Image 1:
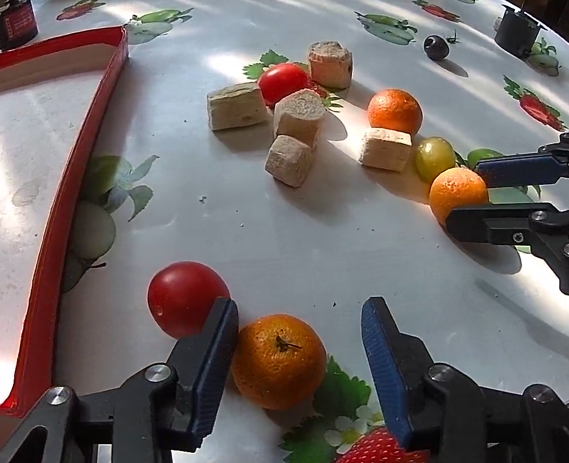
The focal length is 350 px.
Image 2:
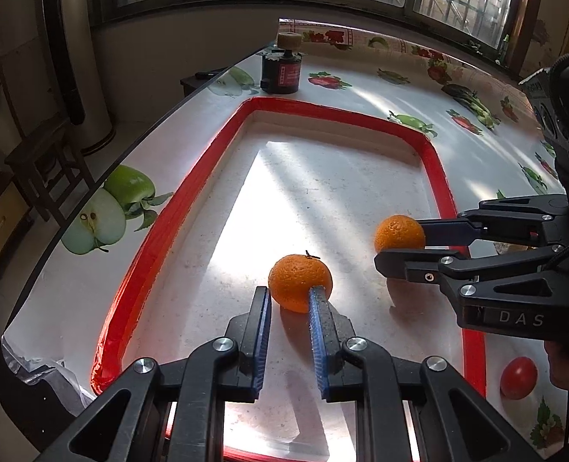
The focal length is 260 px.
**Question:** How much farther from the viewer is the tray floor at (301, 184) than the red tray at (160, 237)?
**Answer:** 7.1 centimeters

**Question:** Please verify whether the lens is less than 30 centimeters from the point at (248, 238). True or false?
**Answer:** true

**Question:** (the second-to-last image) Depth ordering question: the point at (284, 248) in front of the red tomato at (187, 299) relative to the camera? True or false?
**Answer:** false

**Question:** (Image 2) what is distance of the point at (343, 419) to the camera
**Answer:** 11.4 centimeters

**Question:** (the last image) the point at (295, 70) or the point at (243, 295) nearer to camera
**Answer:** the point at (243, 295)

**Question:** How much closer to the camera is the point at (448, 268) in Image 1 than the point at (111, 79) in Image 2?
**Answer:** 119.3 centimeters

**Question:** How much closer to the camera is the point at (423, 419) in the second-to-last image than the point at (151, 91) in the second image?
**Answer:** 138.9 centimeters

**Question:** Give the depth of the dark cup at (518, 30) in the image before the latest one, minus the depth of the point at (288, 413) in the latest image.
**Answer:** 23.1 centimeters

